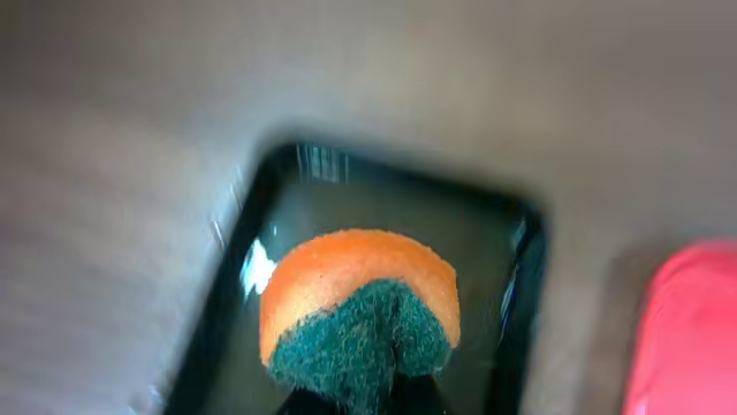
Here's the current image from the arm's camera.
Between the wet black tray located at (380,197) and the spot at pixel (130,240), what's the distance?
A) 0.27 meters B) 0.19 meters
B)
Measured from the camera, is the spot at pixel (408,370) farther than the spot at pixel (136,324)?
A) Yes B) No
B)
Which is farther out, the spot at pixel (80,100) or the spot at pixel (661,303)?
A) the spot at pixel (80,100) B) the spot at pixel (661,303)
A)
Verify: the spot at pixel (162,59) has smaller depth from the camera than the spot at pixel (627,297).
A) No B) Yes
A)
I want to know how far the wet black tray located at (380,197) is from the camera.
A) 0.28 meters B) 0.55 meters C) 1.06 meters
A)
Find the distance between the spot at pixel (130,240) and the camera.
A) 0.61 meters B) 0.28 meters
B)
